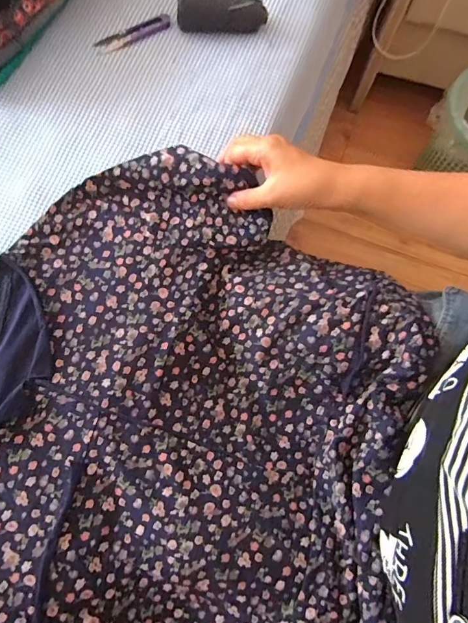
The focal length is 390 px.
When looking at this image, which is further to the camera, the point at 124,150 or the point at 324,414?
the point at 124,150

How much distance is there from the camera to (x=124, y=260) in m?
0.429

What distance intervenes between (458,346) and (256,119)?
352 millimetres

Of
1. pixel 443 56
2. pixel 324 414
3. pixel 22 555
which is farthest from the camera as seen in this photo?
pixel 443 56

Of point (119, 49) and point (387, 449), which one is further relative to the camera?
point (119, 49)

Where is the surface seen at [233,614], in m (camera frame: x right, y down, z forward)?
(-0.002, 0.288, 0.359)

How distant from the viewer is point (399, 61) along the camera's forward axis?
961 millimetres

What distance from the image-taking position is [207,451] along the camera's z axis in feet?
1.287

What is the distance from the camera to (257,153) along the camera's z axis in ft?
1.317

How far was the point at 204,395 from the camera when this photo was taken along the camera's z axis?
1.370ft

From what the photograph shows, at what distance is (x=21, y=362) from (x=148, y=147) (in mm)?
291

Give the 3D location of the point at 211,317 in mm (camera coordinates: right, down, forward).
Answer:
(-28, 8, 443)

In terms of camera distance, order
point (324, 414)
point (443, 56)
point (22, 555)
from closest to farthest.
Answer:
1. point (22, 555)
2. point (324, 414)
3. point (443, 56)

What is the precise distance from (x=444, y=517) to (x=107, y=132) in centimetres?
50.4

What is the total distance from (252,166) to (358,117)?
2.771 ft

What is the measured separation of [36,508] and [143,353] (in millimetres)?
178

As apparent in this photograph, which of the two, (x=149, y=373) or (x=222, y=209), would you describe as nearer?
(x=149, y=373)

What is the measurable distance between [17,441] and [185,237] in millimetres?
273

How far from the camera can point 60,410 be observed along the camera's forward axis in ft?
1.244

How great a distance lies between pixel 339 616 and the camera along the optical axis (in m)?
0.348

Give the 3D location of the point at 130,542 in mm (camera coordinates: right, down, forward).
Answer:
(-100, 224, 361)

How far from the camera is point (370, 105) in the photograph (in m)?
1.114

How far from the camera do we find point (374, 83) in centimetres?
110.1
